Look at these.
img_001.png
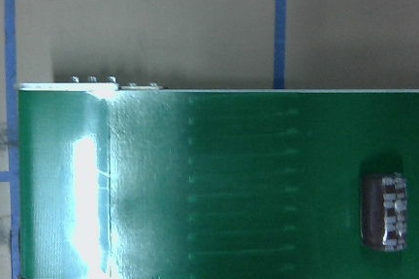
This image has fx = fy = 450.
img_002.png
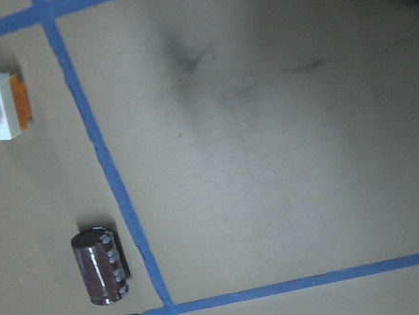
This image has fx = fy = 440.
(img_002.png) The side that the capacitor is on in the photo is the left.
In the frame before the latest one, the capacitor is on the right.
